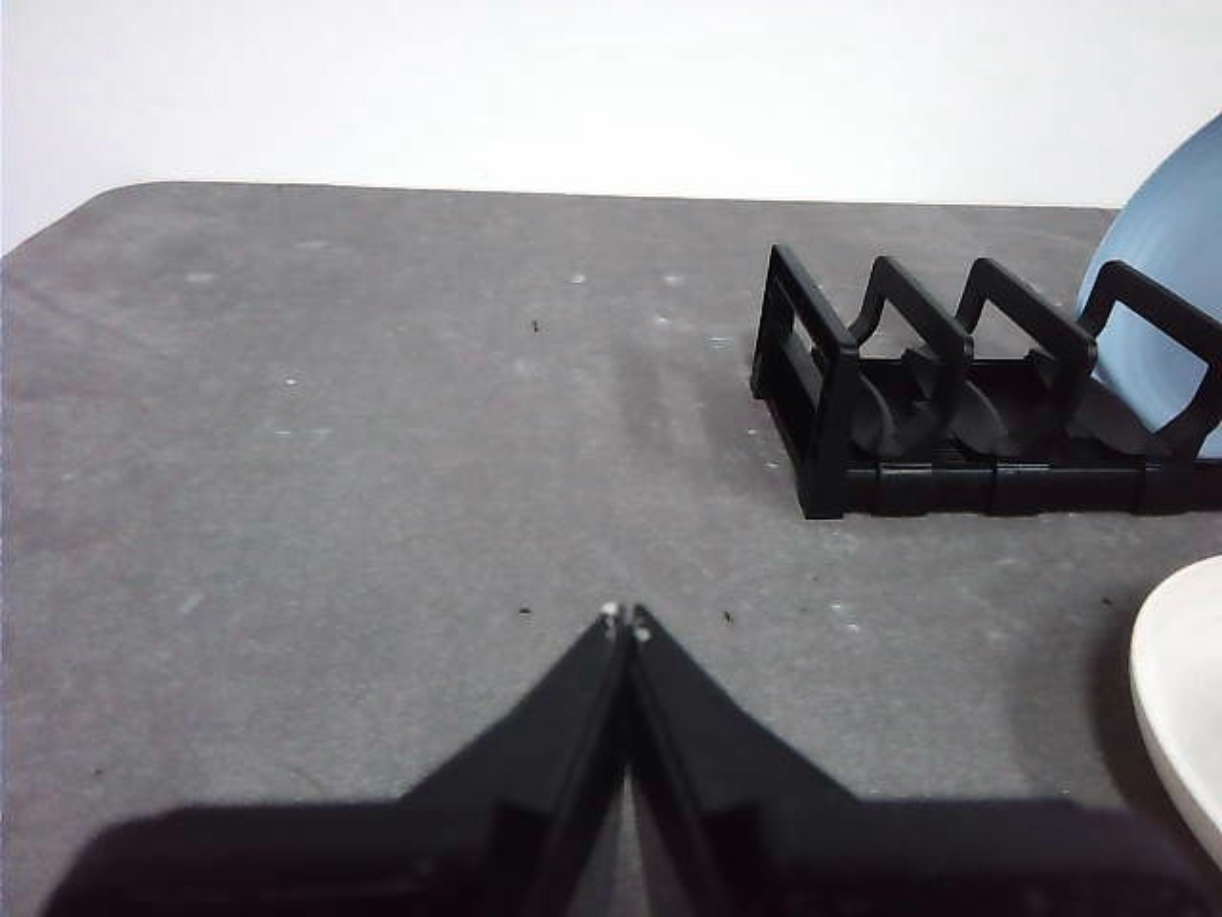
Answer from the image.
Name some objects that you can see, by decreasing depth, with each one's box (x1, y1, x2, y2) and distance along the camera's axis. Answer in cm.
light blue plate: [1077, 115, 1222, 458]; 45.0 cm
black dish rack: [750, 246, 1222, 518]; 35.4 cm
white plate: [1130, 556, 1222, 867]; 28.7 cm

